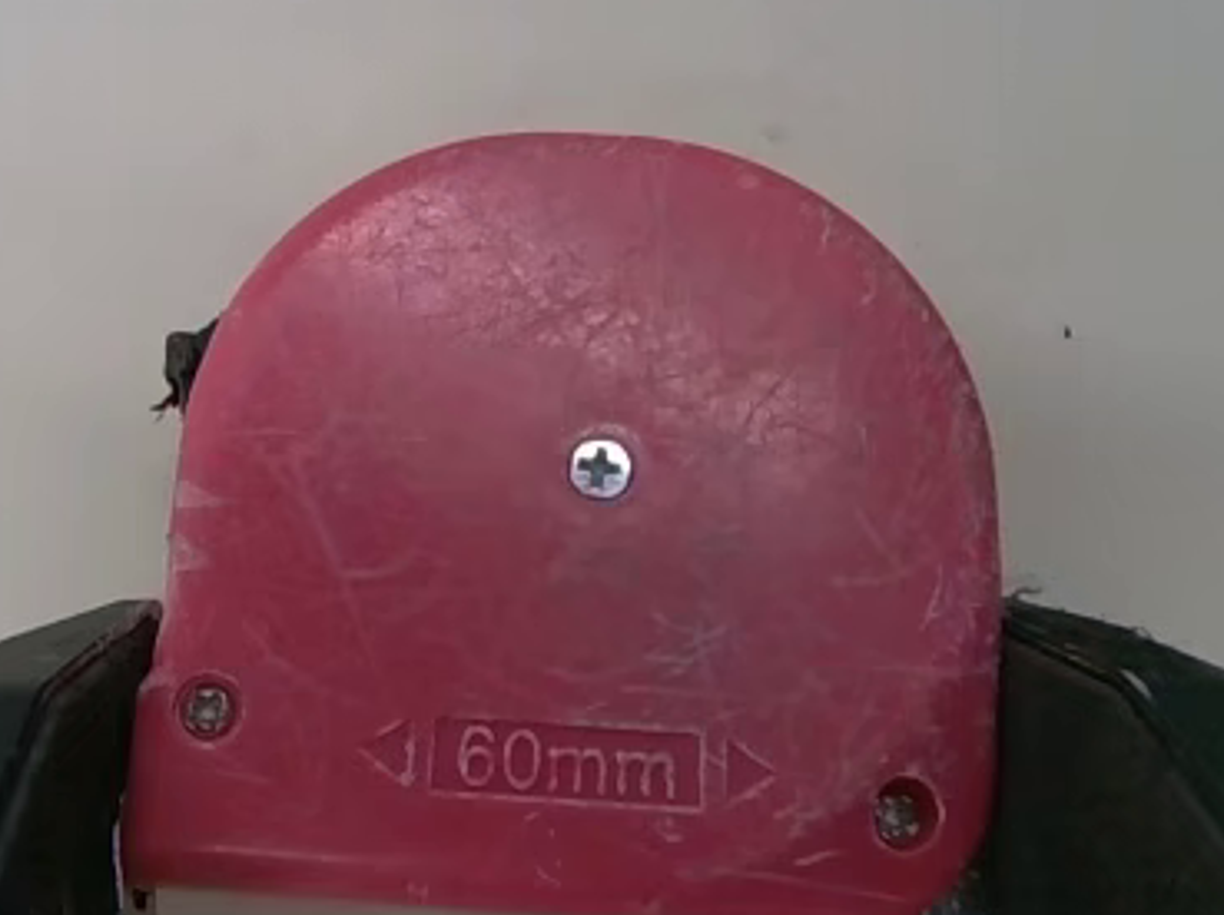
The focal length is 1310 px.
**Question:** What's the distance from my viewpoint to the rounded red tape measure, in cm?
**Answer:** 8.6 cm

**Question:** Find the true width of the rounded red tape measure. Measure in cm.
**Answer:** 5.5 cm

